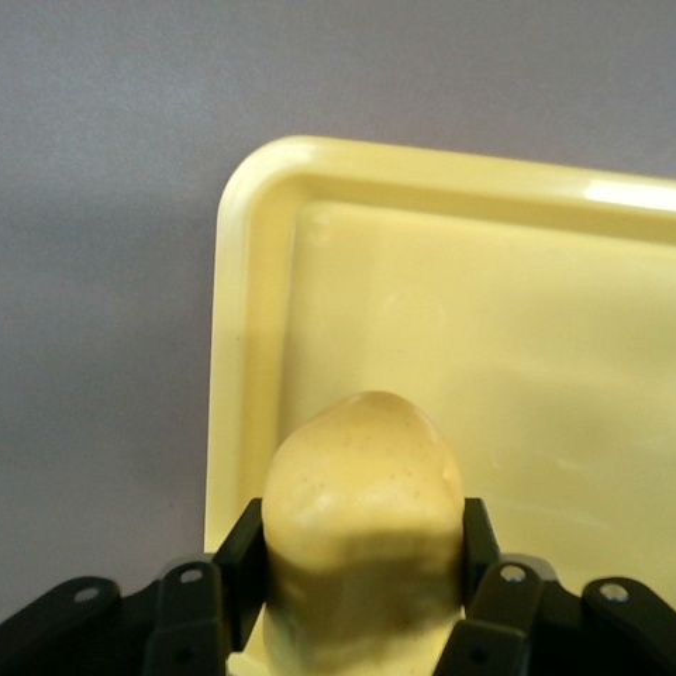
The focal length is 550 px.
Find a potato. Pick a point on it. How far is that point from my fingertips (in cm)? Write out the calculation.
Where the fingertips would meet: at (367, 550), depth ≈ 16.4 cm
Potato: at (362, 528), depth ≈ 12.2 cm
Ahead = object depth − fingertip depth = 12.2 − 16.4 = -4.2 cm
Right of the fingertips ≈ 0.2 cm
Down from the fingertips ≈ -2.1 cm
Straight-line distance = √(ahead² + right² + down²) = √((-4.2)² + 0.2² + (-2.1)²) = 4.7 cm
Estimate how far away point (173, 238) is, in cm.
25.7
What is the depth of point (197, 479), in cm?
28.3
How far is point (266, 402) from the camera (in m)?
0.26
